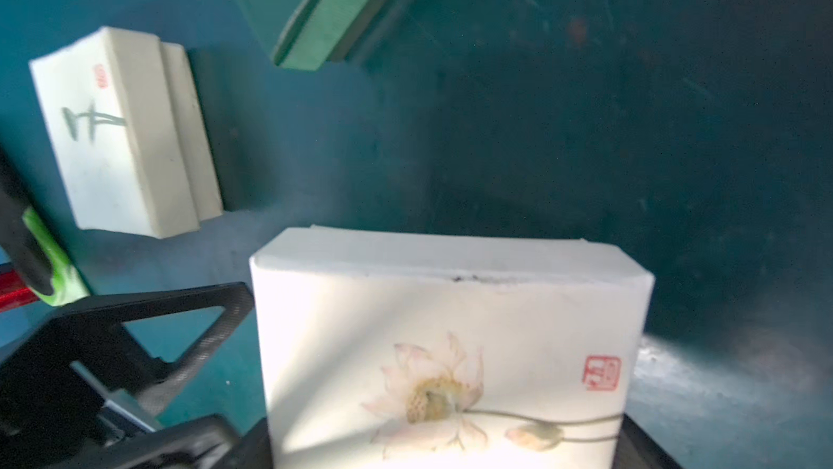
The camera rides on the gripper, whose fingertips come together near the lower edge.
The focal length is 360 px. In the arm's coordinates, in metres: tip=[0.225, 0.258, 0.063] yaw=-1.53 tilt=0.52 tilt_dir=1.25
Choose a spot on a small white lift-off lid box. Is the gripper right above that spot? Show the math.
Small white lift-off lid box: at (431, 340)
Where the gripper would land: (434, 447)
Gap right in the image ≈ 0.003 m
Gap up in the image ≈ 0.035 m
Image right, in the arm's axes = (cos(yaw), sin(yaw)) = (cos(-1.53), sin(-1.53)) = (0.041, -0.999)
Image up, in the arm's axes = (-sin(yaw), cos(yaw)) = (0.999, 0.041)
Move = gap right × image right + gap up × image up = 0.003 × (0.041, -0.999) + 0.035 × (0.999, 0.041) = (0.035, -0.002) m
Target = tip + move = (0.225, 0.258) + (0.035, -0.002) = (0.260, 0.256) m
Distance to move = √(0.035² + (-0.002)²) = 0.035 m
Lined up (within 0.02 m)? 0.035 ≥ 0.02, so no
